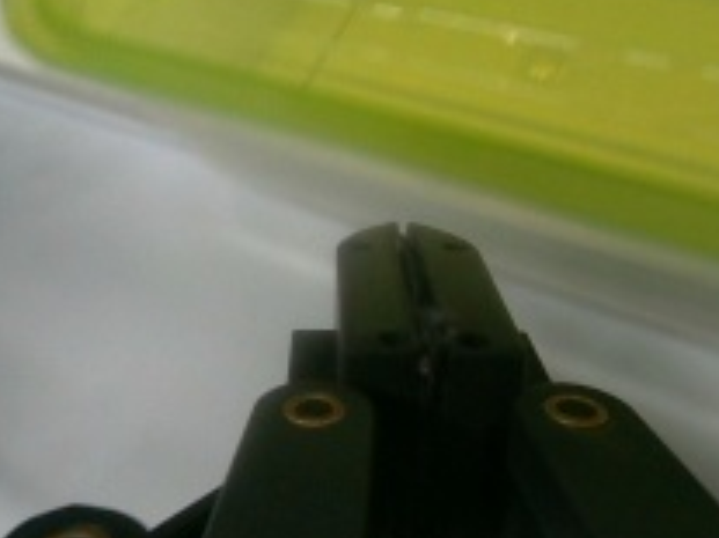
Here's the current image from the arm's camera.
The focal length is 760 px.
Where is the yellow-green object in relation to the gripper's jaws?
It is just beyond the tips of the jaws.
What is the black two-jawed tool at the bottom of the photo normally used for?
Gripping and holding objects
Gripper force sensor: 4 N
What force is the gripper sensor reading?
The gripper force sensor reads 4 N.
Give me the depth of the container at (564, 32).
156 mm
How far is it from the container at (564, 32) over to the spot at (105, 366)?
118 mm
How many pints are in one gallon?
8 pints
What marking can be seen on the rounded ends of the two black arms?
Brass-coloured rings around holes
